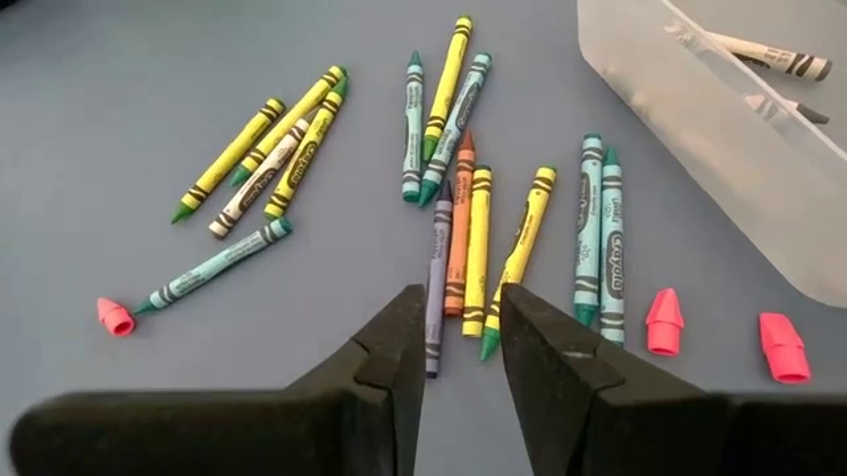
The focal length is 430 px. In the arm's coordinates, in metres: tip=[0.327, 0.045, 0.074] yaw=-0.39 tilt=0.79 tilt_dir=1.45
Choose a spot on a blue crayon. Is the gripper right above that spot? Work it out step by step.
Blue crayon: pixel (459, 114)
Spot straight below the gripper: (496, 351)
Error right in the image ≈ -0.011 m
Error up in the image ≈ 0.116 m
Image right, in the arm's axes = (cos(yaw), sin(yaw)) = (cos(-0.39), sin(-0.39)) = (0.925, -0.380)
Image up, in the arm's axes = (-sin(yaw), cos(yaw)) = (0.380, 0.925)
Move = error right × image right + error up × image up = -0.011 × (0.925, -0.380) + 0.116 × (0.380, 0.925) = (0.034, 0.111) m
Target = tip + move = (0.327, 0.045) + (0.034, 0.111) = (0.361, 0.156) m
Distance to move = √(0.034² + 0.111²) = 0.116 m
Lined up (within 0.02 m)? 0.116 ≥ 0.02, so no
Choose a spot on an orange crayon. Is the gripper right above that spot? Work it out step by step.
Orange crayon: pixel (454, 292)
Spot straight below the gripper: (496, 351)
Error right in the image ≈ -0.016 m
Error up in the image ≈ 0.024 m
Image right, in the arm's axes = (cos(yaw), sin(yaw)) = (cos(-0.39), sin(-0.39)) = (0.925, -0.380)
Image up, in the arm's axes = (-sin(yaw), cos(yaw)) = (0.380, 0.925)
Move = error right × image right + error up × image up = -0.016 × (0.925, -0.380) + 0.024 × (0.380, 0.925) = (-0.006, 0.028) m
Target = tip + move = (0.327, 0.045) + (-0.006, 0.028) = (0.321, 0.073) m
Distance to move = √((-0.006)² + 0.028²) = 0.029 m
Lined up (within 0.02 m)? 0.029 ≥ 0.02, so no
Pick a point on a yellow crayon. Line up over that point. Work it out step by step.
Yellow crayon: pixel (271, 110)
Spot straight below the gripper: (496, 351)
Error right in the image ≈ -0.119 m
Error up in the image ≈ 0.136 m
Image right, in the arm's axes = (cos(yaw), sin(yaw)) = (cos(-0.39), sin(-0.39)) = (0.925, -0.380)
Image up, in the arm's axes = (-sin(yaw), cos(yaw)) = (0.380, 0.925)
Move = error right × image right + error up × image up = -0.119 × (0.925, -0.380) + 0.136 × (0.380, 0.925) = (-0.058, 0.171) m
Target = tip + move = (0.327, 0.045) + (-0.058, 0.171) = (0.269, 0.216) m
Distance to move = √((-0.058)² + 0.171²) = 0.181 m
Already lined up (within 0.02 m)? 0.181 ≥ 0.02, so no
